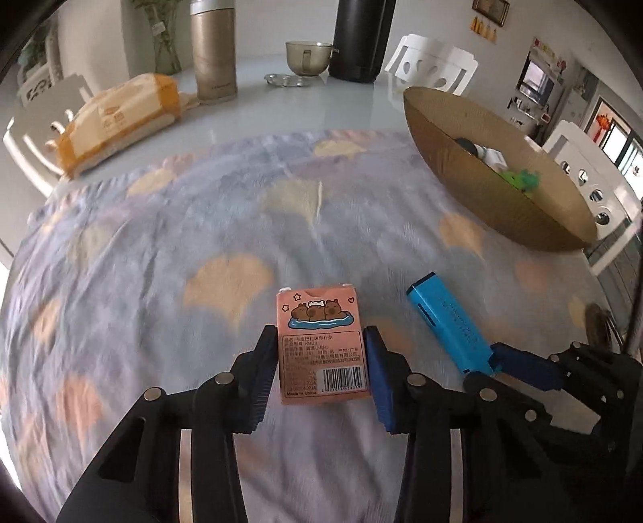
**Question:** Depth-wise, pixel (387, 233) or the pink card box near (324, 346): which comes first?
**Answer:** The pink card box near (324, 346)

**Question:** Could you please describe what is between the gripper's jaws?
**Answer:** A small pink box with a cartoon picture on it is between the gripper's jaws.

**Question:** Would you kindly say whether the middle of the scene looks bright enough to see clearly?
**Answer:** Yes, the middle of the scene is lit well enough to see clearly.

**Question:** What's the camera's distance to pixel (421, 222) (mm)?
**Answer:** 187 mm

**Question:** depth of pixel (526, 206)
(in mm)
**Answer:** 115 mm

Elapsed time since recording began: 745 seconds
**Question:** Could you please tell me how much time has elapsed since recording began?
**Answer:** 745 seconds have elapsed since recording began.

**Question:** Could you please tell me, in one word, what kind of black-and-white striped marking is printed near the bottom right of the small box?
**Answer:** Barcode

